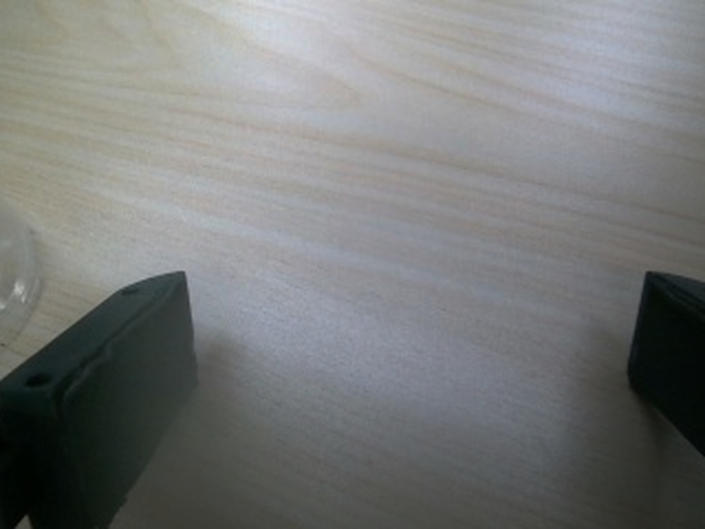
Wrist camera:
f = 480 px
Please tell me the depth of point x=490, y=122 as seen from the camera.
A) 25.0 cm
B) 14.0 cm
B
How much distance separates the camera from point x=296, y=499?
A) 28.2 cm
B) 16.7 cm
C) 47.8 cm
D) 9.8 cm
D
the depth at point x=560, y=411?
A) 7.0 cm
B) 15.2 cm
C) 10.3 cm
C
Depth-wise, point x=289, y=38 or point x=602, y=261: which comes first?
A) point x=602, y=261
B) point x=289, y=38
A
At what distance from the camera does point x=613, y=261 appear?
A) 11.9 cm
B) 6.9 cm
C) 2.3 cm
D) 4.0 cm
A
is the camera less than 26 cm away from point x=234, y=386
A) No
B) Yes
B
